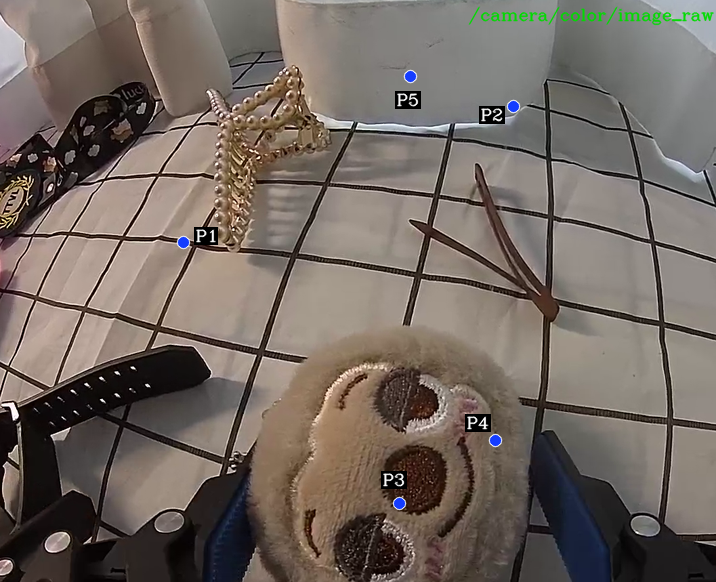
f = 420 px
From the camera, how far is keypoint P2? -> From the lens, keypoint P2 is about 18.1 centimetres away.
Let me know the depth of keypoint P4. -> The distance from the camera to keypoint P4 is 8.3 centimetres.
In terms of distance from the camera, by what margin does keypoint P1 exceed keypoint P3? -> Relative to the camera, keypoint P1 is deeper than keypoint P3 by 9.6 centimetres.
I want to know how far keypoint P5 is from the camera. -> The depth of keypoint P5 is 16.1 centimetres.
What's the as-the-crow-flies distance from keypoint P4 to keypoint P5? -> The 3D distance between keypoint P4 and keypoint P5 comes to 14.8 centimetres.
